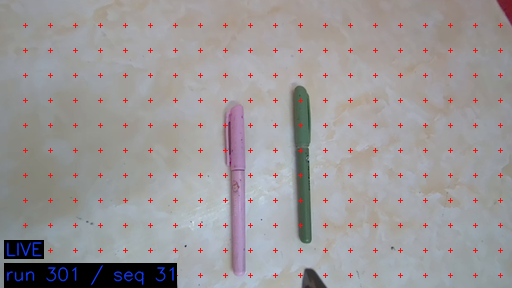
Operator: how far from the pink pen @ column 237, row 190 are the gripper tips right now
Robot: 5.8 in.
